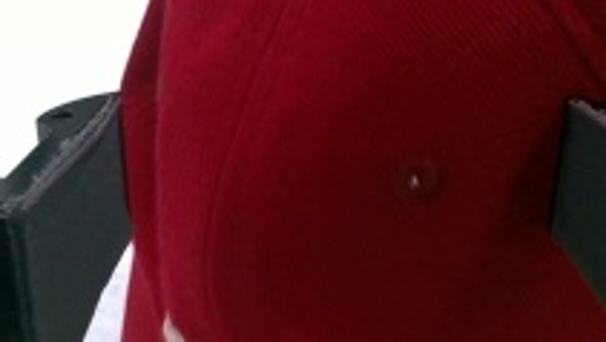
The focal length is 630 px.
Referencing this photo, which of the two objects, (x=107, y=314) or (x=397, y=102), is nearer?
(x=397, y=102)

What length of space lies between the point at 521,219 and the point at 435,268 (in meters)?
0.015

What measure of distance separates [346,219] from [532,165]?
0.028m

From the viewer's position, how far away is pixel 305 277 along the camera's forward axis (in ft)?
0.308

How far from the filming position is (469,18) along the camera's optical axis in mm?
85

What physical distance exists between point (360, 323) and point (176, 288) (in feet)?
0.096

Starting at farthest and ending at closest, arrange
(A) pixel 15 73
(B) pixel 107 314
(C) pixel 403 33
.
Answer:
(A) pixel 15 73 → (B) pixel 107 314 → (C) pixel 403 33

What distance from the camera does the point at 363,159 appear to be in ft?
0.291

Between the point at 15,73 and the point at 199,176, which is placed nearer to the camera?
the point at 199,176

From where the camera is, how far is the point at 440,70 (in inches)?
3.39

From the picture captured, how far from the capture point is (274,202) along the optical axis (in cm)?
9.1

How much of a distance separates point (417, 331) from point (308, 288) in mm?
18

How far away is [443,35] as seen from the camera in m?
0.085

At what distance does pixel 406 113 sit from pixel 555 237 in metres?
0.029

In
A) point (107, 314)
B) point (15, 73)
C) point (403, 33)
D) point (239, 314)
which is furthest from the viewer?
point (15, 73)

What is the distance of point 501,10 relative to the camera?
0.278 ft

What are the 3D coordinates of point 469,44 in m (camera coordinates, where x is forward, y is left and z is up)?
(0.085, -0.023, 0.017)

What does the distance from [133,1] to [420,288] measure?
1.695 feet

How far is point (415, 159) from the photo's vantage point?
8.9 cm

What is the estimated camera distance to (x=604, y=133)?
80 mm

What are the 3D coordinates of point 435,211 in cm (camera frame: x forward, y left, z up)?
(9.1, -1.9, -0.6)

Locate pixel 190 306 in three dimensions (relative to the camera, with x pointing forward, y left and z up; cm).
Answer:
(10.5, 1.9, -2.2)

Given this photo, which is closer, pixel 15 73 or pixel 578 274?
pixel 578 274
